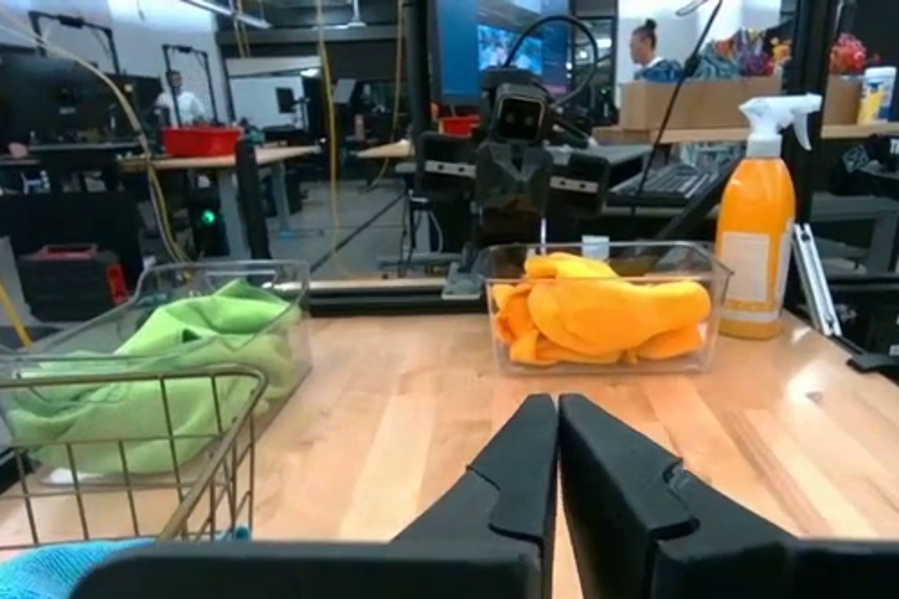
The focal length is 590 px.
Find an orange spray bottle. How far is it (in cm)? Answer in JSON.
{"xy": [757, 205], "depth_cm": 61.2}
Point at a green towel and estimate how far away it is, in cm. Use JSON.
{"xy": [205, 340], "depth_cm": 48.6}
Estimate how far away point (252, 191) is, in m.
4.335
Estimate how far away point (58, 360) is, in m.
0.397
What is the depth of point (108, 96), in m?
4.182
